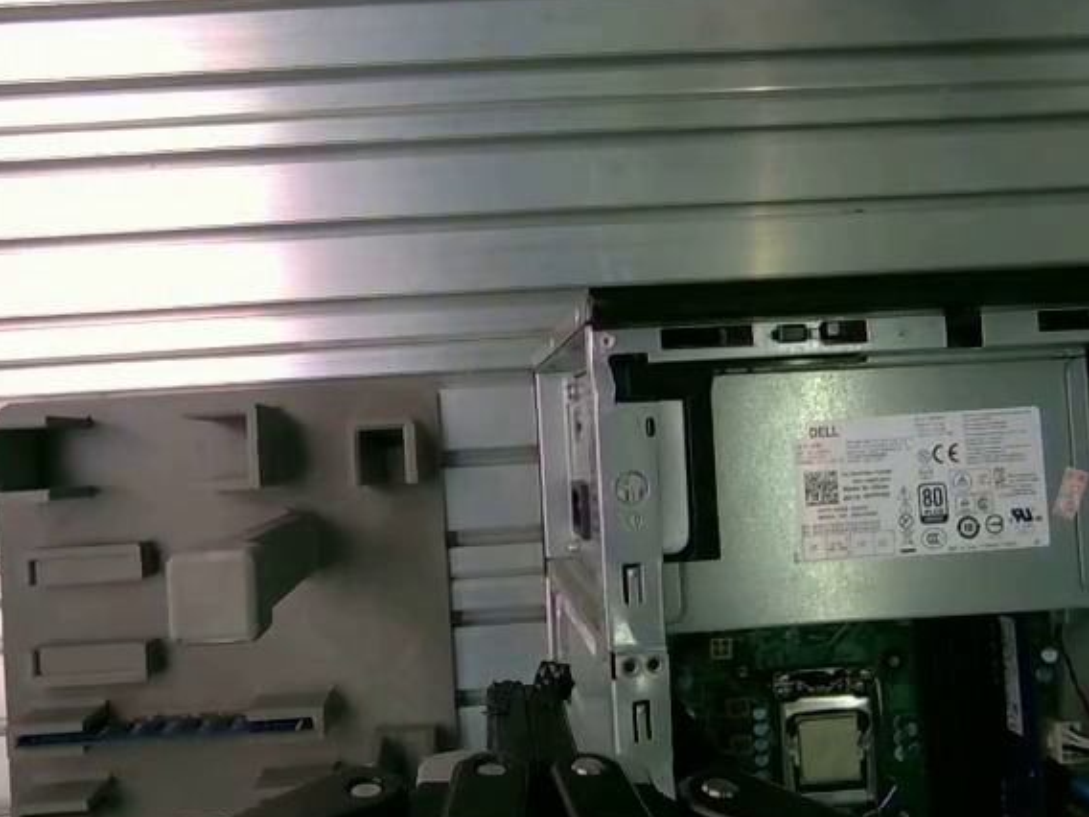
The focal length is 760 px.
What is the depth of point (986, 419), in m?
0.23
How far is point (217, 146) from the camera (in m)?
0.38
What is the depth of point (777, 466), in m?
0.23
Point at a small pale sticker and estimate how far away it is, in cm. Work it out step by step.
Location: (942, 484)
Endpoints: (798, 493), (1044, 476)
Size in pixels = √((1044 − 798)² + (493 − 476)²) = 247 px
Real size ≈ 7.7 cm
Depth = focal length × real size ÷ size in pixels = 760 × 7.7 ÷ 247 = 23.7 cm
